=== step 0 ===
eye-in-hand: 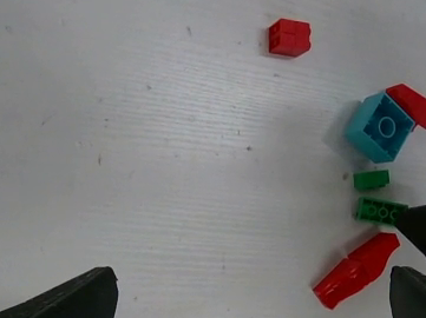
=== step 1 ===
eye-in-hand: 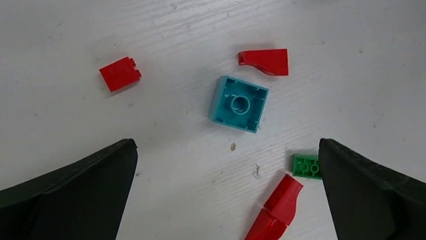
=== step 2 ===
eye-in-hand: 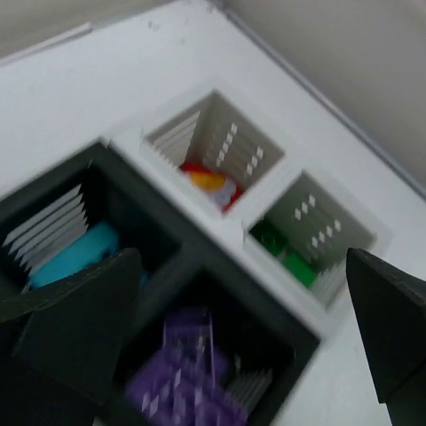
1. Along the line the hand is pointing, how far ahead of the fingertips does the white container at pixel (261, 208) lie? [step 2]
Moving straight along its axis, the tool tip reaches the level of the white container at pixel (261, 208) after 7.1 cm.
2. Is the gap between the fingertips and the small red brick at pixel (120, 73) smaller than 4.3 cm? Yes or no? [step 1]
no
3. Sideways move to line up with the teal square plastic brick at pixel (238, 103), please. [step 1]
The TCP must translate sideways to align with the teal square plastic brick at pixel (238, 103), by 0.7 cm right.
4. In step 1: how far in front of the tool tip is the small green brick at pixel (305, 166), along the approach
Depth-wise, along the approach, the small green brick at pixel (305, 166) lies in front of the fingers by 3.6 cm.
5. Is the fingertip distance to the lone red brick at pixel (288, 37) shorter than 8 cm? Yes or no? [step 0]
no
